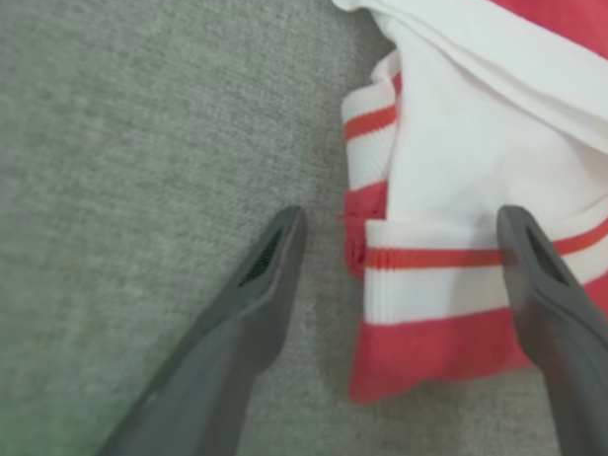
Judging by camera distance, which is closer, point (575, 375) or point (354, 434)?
point (575, 375)

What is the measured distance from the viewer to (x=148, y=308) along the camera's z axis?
0.082 meters

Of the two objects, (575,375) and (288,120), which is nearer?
(575,375)

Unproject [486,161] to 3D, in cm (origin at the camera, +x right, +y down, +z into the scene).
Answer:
(4.1, -1.5, 10.5)

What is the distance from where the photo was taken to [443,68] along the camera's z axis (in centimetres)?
10.8

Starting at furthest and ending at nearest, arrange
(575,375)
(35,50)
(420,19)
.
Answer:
(420,19) > (35,50) > (575,375)

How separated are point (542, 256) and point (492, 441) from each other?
0.146 feet

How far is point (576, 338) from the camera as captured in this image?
0.067 m

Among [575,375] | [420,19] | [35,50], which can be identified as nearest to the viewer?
[575,375]

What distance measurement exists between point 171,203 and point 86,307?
0.065ft

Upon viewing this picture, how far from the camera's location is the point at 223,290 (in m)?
0.082

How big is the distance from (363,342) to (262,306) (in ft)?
0.069

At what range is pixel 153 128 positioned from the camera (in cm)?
8.9

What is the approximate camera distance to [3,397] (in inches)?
2.86

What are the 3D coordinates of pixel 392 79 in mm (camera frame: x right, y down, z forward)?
(19, -33, 104)

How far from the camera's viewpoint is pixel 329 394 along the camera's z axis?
3.56 inches

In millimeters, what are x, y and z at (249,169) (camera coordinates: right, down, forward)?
(-10, -11, 94)

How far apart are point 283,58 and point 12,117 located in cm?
5.0

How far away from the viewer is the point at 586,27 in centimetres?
14.7

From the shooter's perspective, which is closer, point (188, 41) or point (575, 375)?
point (575, 375)

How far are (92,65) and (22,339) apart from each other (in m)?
0.045

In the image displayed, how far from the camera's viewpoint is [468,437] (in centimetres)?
10.0

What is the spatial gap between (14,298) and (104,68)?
4.0 cm
